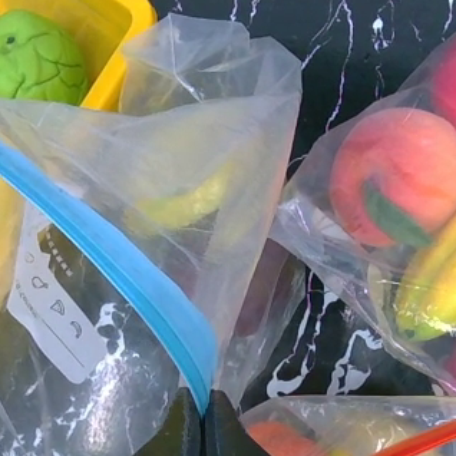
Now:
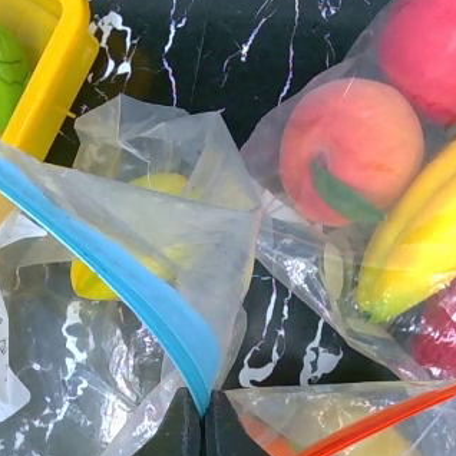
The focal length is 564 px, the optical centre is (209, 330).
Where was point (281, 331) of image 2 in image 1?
[312, 346]
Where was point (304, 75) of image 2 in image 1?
[356, 102]
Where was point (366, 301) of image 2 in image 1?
[410, 320]
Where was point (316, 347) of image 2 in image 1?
[345, 364]
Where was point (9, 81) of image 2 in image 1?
[69, 83]
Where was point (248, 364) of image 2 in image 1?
[277, 376]
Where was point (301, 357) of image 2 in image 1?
[330, 373]
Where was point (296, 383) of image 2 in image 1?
[322, 395]
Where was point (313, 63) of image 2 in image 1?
[364, 91]
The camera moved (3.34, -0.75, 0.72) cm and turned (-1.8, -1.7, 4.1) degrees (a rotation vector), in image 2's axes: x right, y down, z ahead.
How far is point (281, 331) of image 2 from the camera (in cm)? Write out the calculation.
Match in image 1: (312, 346)
Lens distortion: small
With the camera's turn undone = (312, 346) rotated by (1.8, 1.7, -4.1) degrees = (330, 320)
Shift in x = 330 - 281 = 49 px
Pixels from centre = 330 - 209 = 121 px
Depth = (focal length * move right - pixels from centre * move ahead) / shift = (564 * 3.34 - 121 * 0.72) / 49 = (1883.76 - 87.12) / 49 = 1796.64 / 49 = 36.7 cm
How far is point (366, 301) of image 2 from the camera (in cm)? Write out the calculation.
Match in image 1: (410, 320)
Lens distortion: small
With the camera's turn undone = (410, 320) rotated by (1.8, 1.7, -4.1) degrees = (427, 287)
Shift in x = 427 - 366 = 61 px
Pixels from centre = 427 - 209 = 218 px
Depth = (focal length * move right - pixels from centre * move ahead) / shift = (564 * 3.34 - 218 * 0.72) / 61 = (1883.76 - 156.96) / 61 = 1726.8 / 61 = 28.3 cm
